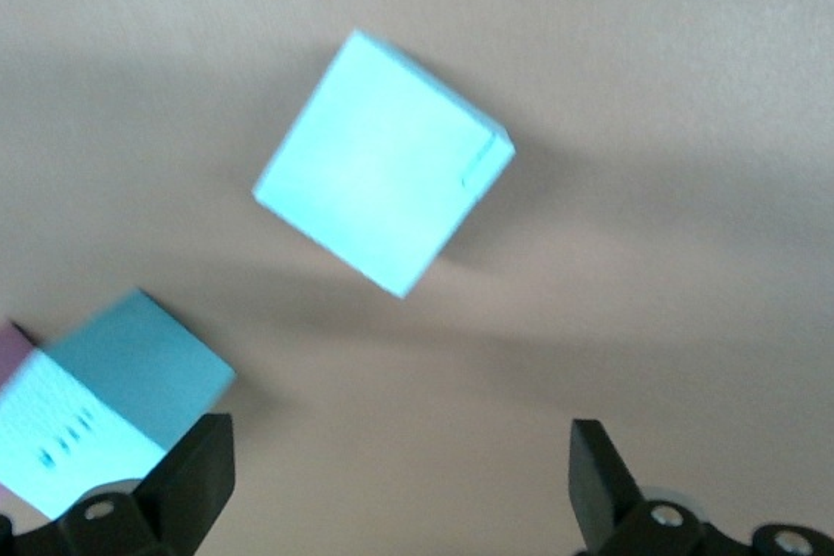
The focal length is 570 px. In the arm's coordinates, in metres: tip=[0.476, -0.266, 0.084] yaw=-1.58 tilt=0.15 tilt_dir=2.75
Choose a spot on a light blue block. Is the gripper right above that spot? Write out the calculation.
Light blue block: pixel (386, 160)
Going straight down, the gripper lands at: (427, 324)
Offset right in the image: about -0.007 m
Offset up in the image: about 0.080 m
Image right, in the arm's axes = (cos(yaw), sin(yaw)) = (cos(-1.58), sin(-1.58)) = (-0.009, -1.000)
Image up, in the arm's axes = (-sin(yaw), cos(yaw)) = (1.000, -0.009)
Move = offset right * image right + offset up * image up = -0.007 * (-0.009, -1.000) + 0.080 * (1.000, -0.009) = (0.080, 0.006) m
New position = tip + move = (0.476, -0.266) + (0.080, 0.006) = (0.556, -0.260) m
Distance to move = sqrt(0.080^2 + 0.006^2) = 0.080 m
Lined up (within 0.02 m)? 0.080 >= 0.02, so no
